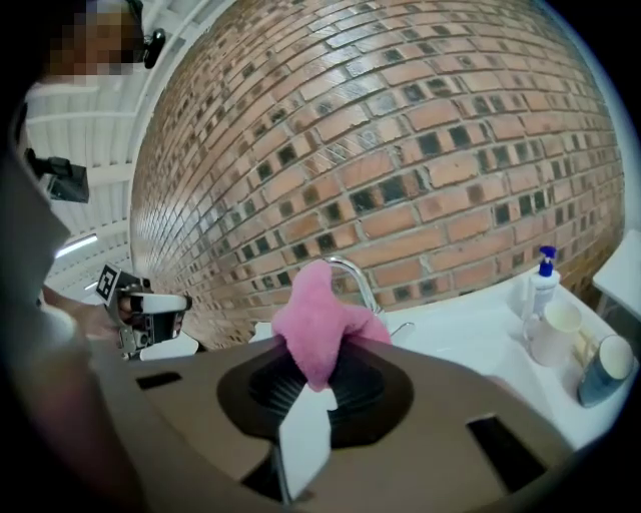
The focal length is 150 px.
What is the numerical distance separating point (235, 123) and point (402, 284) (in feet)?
2.156

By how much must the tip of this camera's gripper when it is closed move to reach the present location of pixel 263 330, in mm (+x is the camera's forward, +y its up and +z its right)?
(457, -258, -221)

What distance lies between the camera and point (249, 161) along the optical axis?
36.8cm

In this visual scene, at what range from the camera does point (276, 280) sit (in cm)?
47.5

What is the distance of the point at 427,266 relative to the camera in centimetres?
30.4

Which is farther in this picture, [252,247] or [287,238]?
[252,247]

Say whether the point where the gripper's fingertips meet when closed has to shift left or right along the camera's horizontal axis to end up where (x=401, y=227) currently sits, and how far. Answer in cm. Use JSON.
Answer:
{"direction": "right", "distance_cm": 18.3}

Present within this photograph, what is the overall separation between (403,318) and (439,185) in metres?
0.320

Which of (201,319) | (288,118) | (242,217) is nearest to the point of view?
(288,118)

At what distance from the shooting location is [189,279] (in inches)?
29.94

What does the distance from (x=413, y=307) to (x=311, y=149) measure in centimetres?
46.1

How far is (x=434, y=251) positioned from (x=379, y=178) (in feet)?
0.658

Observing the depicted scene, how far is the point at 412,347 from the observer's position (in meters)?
0.282

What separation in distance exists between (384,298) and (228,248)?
54.4 cm

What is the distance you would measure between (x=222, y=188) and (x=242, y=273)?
0.307m

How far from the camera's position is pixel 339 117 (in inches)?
10.27

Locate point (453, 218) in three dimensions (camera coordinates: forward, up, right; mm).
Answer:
(252, 75, 281)

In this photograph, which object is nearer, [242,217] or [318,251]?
[318,251]

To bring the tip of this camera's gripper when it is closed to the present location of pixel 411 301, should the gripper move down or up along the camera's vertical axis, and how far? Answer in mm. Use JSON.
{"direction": "down", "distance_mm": 66}

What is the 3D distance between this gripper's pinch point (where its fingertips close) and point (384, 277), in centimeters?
29.3

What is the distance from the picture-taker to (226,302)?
25.78 inches

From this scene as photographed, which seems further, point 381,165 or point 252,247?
point 252,247

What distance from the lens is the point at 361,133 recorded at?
0.260m

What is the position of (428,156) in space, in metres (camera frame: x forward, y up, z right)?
(0.231, 0.195, 0.217)

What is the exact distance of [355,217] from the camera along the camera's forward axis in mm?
327

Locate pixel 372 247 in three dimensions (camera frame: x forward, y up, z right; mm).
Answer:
(337, 15, 121)

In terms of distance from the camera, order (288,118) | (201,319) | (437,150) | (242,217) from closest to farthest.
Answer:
(437,150), (288,118), (242,217), (201,319)
